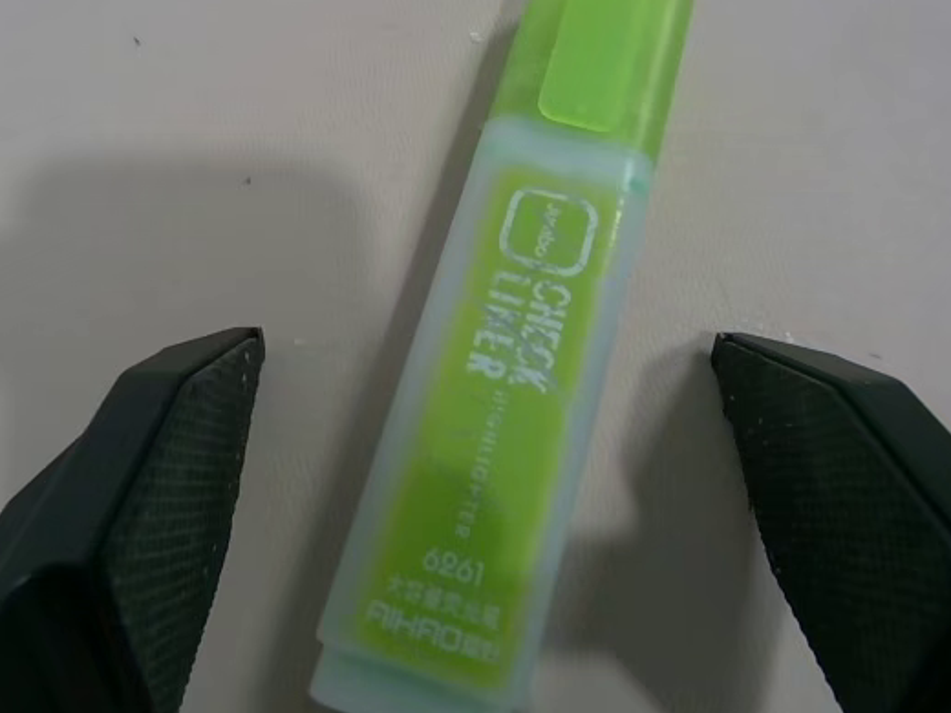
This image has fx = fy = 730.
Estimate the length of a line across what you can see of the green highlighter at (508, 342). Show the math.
Real size: about 2.3 cm
Edge pixels: (423, 318), (604, 369)
Size in pixels = sqrt((604 - 423)^2 + (369 - 318)^2) = 188 px
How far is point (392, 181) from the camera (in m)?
0.113
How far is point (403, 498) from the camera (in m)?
0.081
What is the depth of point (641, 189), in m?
0.094
